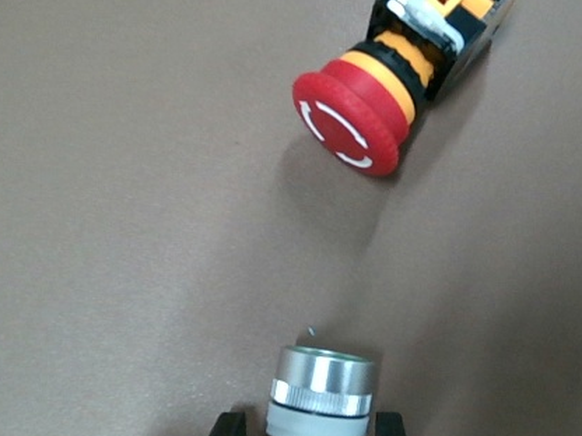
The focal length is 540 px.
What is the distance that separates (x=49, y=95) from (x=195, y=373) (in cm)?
10.5

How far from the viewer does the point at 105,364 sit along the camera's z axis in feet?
0.553

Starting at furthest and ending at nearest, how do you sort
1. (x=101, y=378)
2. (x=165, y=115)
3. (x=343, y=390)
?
(x=165, y=115), (x=101, y=378), (x=343, y=390)

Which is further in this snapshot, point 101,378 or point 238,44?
point 238,44

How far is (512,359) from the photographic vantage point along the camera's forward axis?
16.5cm

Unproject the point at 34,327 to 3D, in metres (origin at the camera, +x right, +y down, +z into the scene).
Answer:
(-0.078, 0.034, 0.172)

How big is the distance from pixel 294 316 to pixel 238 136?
63 mm

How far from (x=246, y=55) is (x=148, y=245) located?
0.073 metres

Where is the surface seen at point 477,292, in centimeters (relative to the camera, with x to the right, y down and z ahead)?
(6.1, 2.4, 17.0)

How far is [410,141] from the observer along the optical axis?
183 millimetres

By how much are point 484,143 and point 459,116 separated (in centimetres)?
1.3

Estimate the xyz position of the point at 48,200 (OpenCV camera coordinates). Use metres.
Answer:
(-0.077, -0.005, 0.182)

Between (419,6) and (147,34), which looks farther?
(147,34)

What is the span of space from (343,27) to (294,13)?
1.8 cm

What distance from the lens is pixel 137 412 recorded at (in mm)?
165

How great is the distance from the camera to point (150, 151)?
185mm

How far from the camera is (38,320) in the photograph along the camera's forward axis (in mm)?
172

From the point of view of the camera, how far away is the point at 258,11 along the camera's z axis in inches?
7.74

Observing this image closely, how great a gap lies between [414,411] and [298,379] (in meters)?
0.041

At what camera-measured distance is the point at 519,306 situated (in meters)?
0.169

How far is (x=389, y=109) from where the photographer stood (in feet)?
0.491

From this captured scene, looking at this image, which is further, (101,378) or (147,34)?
(147,34)

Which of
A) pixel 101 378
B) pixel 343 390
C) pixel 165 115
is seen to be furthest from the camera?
pixel 165 115
